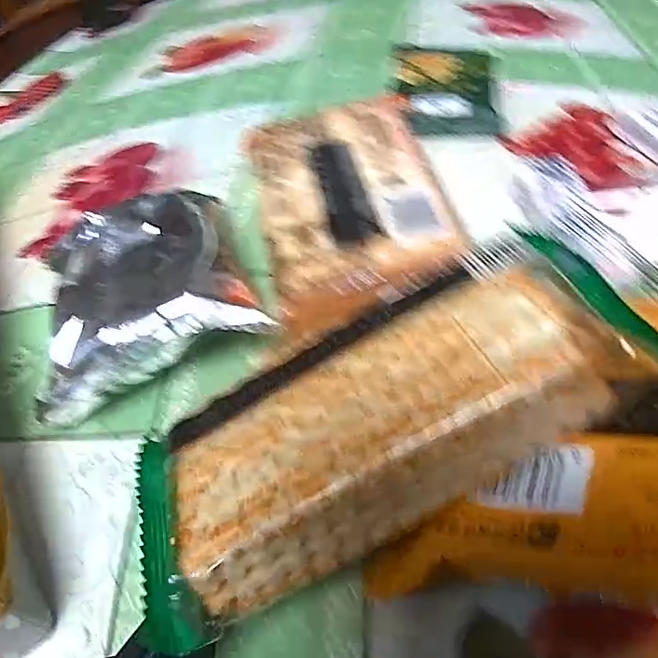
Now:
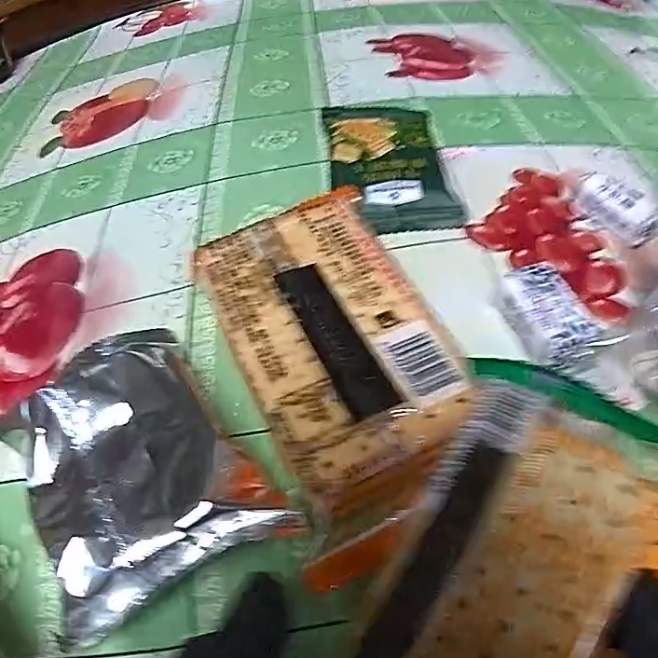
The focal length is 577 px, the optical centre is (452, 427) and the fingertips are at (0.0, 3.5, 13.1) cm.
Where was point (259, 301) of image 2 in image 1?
[287, 164]
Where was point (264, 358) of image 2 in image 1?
[274, 201]
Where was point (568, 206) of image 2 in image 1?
[608, 130]
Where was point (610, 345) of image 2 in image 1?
[612, 226]
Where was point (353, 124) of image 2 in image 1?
[422, 58]
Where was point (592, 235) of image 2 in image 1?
[625, 153]
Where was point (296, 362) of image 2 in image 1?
[303, 207]
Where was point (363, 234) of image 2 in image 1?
[398, 124]
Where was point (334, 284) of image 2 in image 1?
[358, 156]
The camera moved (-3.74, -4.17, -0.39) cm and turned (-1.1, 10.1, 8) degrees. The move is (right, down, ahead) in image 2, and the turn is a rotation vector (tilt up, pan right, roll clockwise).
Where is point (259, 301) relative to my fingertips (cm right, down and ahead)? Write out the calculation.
Match in image 1: (287, 164)
Lens distortion: too large to triangulate
Estimated depth ≈ 15.8 cm
Right of the camera ≈ -5.6 cm
Down from the camera ≈ -3.7 cm
Offset = (right, down, depth) - fingertips = (-5.6, -3.7, 15.8) - (0.0, 3.5, 13.1) = (-5.6, -7.2, 2.7) cm
If I closed now, would that point be between the fingertips? no
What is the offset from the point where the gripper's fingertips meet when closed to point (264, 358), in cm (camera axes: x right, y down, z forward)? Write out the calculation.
Match in image 1: (274, 201)
Lens distortion: too large to triangulate
Estimated depth ≈ 14.7 cm
Right of the camera ≈ -5.0 cm
Down from the camera ≈ -1.8 cm
Offset = (right, down, depth) - fingertips = (-5.0, -1.8, 14.7) - (0.0, 3.5, 13.1) = (-5.0, -5.3, 1.6) cm
If I closed now, would that point be between the fingertips? no
